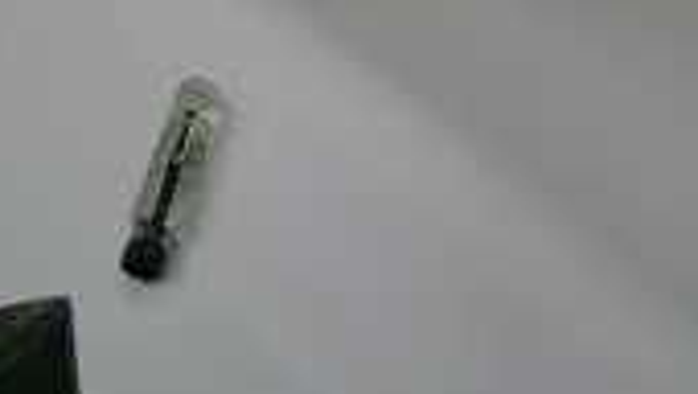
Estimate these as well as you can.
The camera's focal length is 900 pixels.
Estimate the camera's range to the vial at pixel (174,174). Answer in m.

0.199 m

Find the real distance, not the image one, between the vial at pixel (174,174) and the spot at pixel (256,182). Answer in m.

0.018 m

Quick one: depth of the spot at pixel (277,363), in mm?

170 mm

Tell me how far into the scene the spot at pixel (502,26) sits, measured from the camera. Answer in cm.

22.5 cm

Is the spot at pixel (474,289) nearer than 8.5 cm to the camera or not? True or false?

false

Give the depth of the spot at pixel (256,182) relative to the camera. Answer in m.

0.202 m

